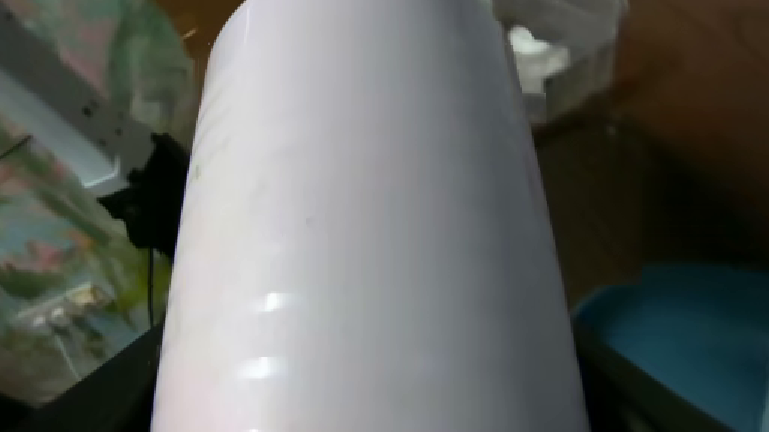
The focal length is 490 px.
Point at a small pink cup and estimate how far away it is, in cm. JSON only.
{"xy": [369, 201], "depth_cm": 6.2}
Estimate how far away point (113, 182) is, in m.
0.425
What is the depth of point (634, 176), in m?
0.450
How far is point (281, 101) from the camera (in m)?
0.071
